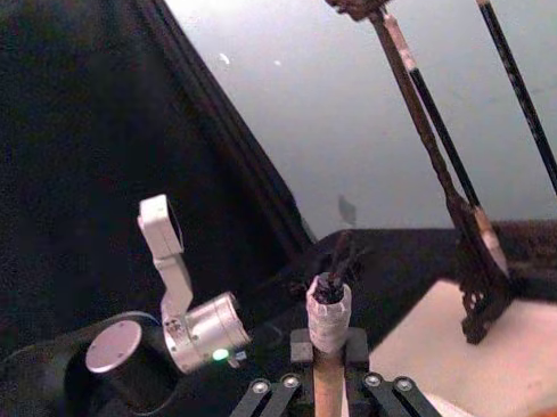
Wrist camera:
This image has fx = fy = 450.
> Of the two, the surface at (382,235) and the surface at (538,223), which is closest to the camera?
Comparing how far the surface at (382,235) and the surface at (538,223) are from the camera, the nearer is the surface at (538,223).
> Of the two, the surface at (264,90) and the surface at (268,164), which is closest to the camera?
Comparing how far the surface at (264,90) and the surface at (268,164) are from the camera, the nearer is the surface at (264,90).
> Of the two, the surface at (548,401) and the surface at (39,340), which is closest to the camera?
Comparing how far the surface at (548,401) and the surface at (39,340) are from the camera, the nearer is the surface at (548,401).
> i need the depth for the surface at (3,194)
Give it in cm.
In this image, the depth of the surface at (3,194) is roughly 84.0 centimetres.
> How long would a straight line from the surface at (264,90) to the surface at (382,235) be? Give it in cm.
The estimated distance from the surface at (382,235) to the surface at (264,90) is 38.1 centimetres.
